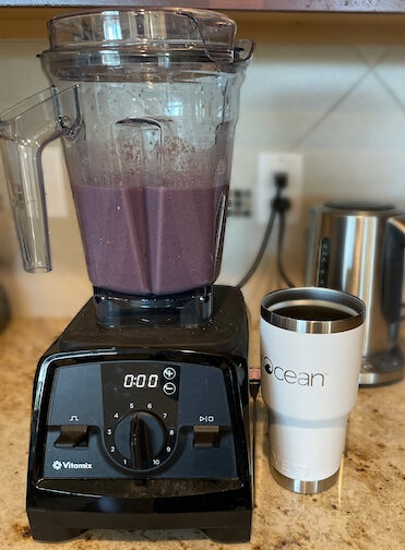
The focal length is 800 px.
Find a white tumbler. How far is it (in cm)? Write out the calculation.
Location: (310, 381)
Endpoints: (304, 492), (314, 287)
Apparent span = √((314 − 304)² + (492 − 287)²) = 205 px
Real span ≈ 19.9 cm
Distance from the camera = focal length × real span / apparent span = 800 × 19.9 / 205 = 77.7 cm
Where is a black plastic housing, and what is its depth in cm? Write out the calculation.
Location: (147, 489)
Endpoints: (62, 539), (224, 286)
Apparent span = √((224 − 62)² + (539 − 286)²) = 300 px
Real span ≈ 28.2 cm
Distance from the camera = focal length × real span / apparent span = 800 × 28.2 / 300 = 75.2 cm
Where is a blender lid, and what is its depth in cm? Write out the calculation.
Location: (151, 32)
Endpoints: (48, 27), (251, 43)
Apparent span = √((251 − 48)² + (43 − 27)²) = 204 px
Real span ≈ 19.8 cm
Distance from the camera = focal length × real span / apparent span = 800 × 19.8 / 204 = 77.6 cm
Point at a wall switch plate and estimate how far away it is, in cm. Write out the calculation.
Location: (56, 180)
Endpoints: (52, 143), (58, 217)
Apparent span = √((58 − 52)² + (217 − 143)²) = 74 px
Real span ≈ 10.9 cm
Distance from the camera = focal length × real span / apparent span = 800 × 10.9 / 74 = 117.8 cm
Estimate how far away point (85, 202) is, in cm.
80.7
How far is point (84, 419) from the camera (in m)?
0.754
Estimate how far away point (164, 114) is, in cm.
80.5
